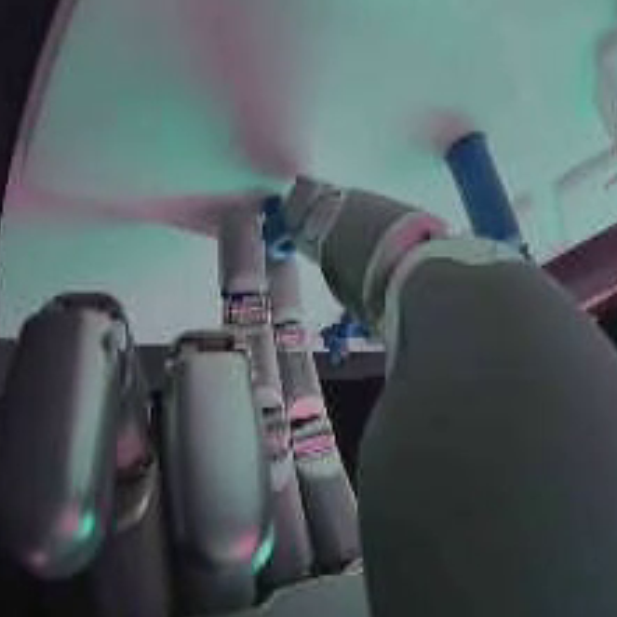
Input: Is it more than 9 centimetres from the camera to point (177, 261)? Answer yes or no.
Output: yes
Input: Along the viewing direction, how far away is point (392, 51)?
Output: approx. 9.9 centimetres
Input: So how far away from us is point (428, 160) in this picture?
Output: approx. 14.4 centimetres
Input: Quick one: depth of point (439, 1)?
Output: approx. 8.8 centimetres
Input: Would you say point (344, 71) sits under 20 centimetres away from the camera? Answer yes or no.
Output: yes
